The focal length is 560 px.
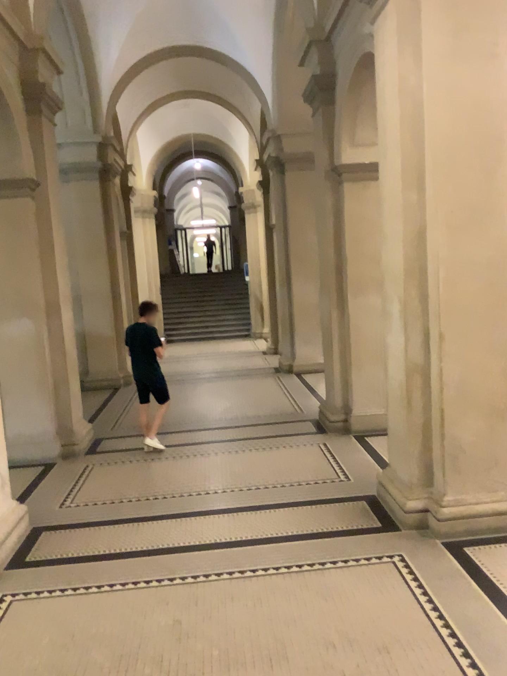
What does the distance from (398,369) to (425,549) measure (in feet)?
4.36

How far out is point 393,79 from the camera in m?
4.09

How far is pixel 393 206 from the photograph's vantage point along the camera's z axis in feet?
14.1

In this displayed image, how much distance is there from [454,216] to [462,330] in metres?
0.82

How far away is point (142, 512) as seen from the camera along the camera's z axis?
4.82 meters

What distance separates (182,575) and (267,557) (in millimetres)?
607

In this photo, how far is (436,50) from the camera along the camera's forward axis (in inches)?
151

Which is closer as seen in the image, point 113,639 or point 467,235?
point 113,639

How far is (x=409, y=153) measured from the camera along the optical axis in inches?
161

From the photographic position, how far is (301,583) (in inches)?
143

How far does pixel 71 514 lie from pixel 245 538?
1610mm

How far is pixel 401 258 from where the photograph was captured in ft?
13.9

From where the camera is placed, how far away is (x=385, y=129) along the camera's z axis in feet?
13.9

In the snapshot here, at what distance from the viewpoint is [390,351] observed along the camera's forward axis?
4.54 m

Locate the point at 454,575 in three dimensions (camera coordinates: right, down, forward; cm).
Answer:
(128, 154, 359)

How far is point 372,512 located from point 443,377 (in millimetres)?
1257

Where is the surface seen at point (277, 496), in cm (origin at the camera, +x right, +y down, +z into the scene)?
(20, 142, 493)

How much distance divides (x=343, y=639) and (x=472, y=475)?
1695mm

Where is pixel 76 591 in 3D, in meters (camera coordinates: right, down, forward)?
(-1.18, 1.69, 3.70)
